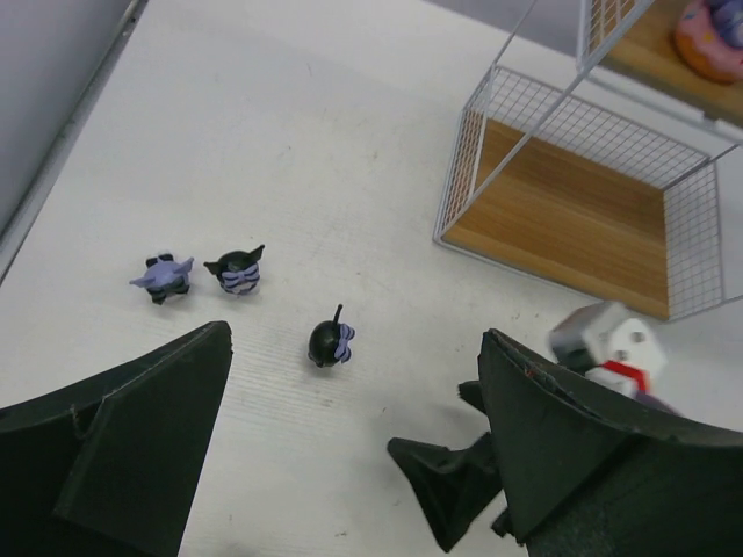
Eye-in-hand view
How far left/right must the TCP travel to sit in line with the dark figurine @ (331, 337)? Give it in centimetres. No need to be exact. 3 cm to the left or so.
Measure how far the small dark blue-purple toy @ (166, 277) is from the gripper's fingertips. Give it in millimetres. 275 mm away.
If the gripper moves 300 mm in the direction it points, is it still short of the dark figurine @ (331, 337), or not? no
